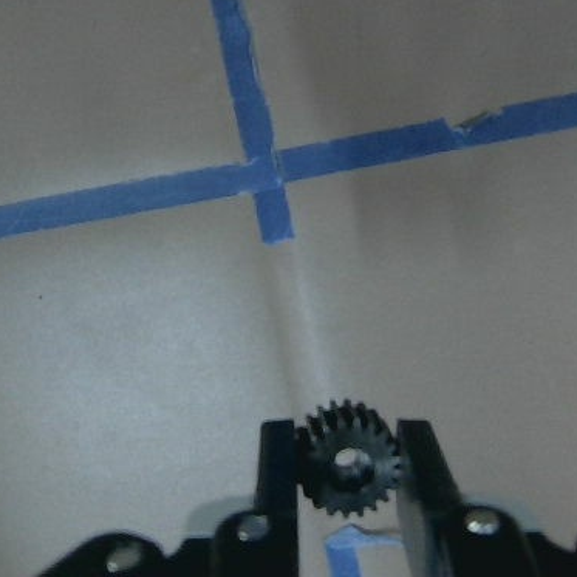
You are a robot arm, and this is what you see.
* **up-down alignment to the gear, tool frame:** 1.3cm up.
